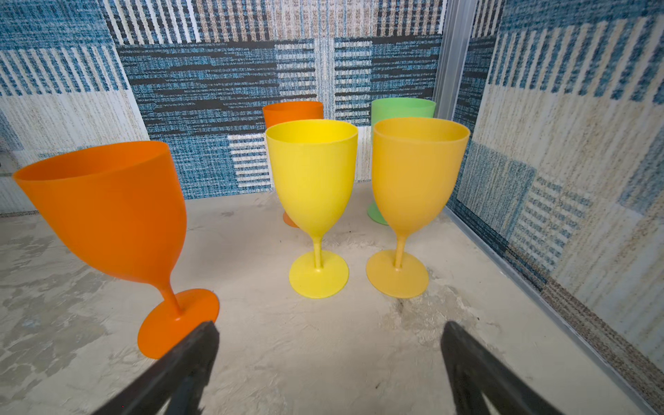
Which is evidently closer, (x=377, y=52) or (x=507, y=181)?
(x=507, y=181)

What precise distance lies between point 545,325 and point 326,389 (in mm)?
222

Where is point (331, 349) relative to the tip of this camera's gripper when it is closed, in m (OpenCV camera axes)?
(0.004, 0.075, 0.123)

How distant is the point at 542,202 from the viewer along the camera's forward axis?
297 millimetres

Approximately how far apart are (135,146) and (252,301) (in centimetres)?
18.1

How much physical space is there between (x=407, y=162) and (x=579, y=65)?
0.24 metres

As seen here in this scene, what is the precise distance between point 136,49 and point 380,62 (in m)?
0.41

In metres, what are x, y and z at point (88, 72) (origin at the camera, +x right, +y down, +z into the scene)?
(-0.397, -0.206, 0.385)

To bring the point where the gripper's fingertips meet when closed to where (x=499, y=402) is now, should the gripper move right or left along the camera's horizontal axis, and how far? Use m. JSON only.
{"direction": "right", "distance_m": 0.048}

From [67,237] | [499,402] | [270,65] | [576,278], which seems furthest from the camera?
[270,65]

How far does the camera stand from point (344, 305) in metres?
0.26

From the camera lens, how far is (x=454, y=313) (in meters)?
0.24

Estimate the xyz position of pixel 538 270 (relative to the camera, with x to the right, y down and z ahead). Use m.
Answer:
(0.279, 0.081, 0.309)

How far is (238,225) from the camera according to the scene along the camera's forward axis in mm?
384

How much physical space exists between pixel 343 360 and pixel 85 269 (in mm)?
354

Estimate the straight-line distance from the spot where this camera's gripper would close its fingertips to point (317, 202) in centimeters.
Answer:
12.0

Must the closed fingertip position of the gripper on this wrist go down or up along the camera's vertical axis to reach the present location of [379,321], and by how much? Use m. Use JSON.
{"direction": "down", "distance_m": 0.061}

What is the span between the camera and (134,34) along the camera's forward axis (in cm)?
37.1

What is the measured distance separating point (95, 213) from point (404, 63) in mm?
479

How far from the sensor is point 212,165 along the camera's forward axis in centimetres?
47.9

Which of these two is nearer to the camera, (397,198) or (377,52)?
(397,198)

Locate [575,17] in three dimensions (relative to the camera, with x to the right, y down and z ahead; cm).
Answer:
(25.8, -18.3, 24.4)

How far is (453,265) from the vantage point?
300mm

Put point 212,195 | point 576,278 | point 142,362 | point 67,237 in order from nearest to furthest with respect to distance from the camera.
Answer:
point 67,237, point 142,362, point 576,278, point 212,195

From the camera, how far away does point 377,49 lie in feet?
1.38

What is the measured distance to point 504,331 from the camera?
0.746 feet
